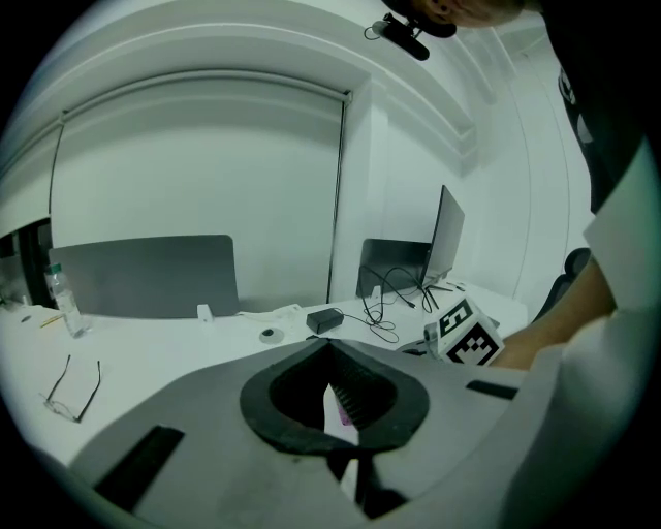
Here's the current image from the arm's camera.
The camera's distance to the point at 465,247 comes out to 102.9 cm.
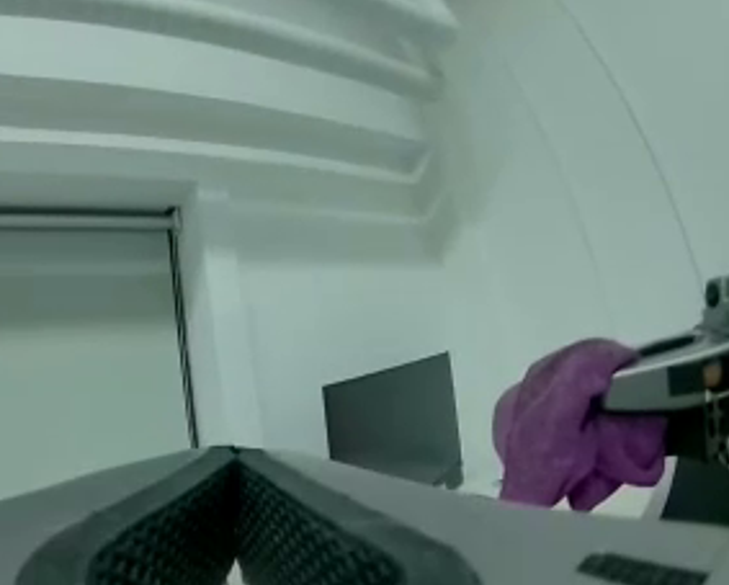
The camera's distance to the point at 207,264 comes out to 93.5 cm.
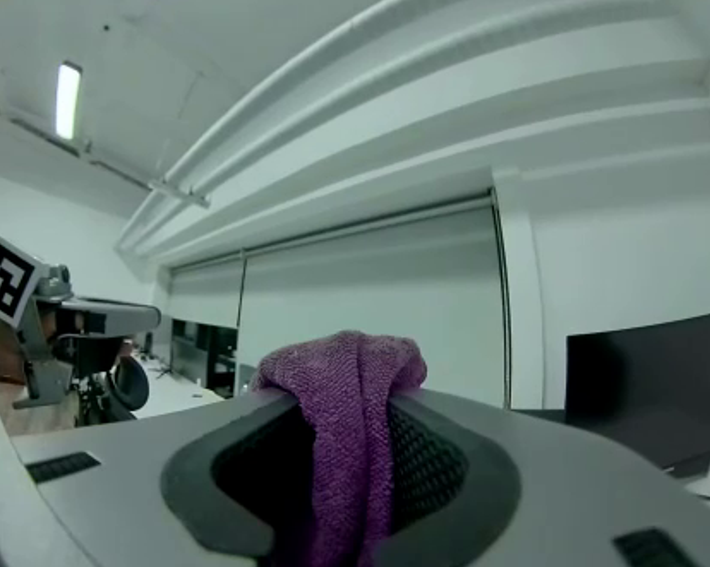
The camera's distance to the point at 376,29 comes out to 52.2 cm.
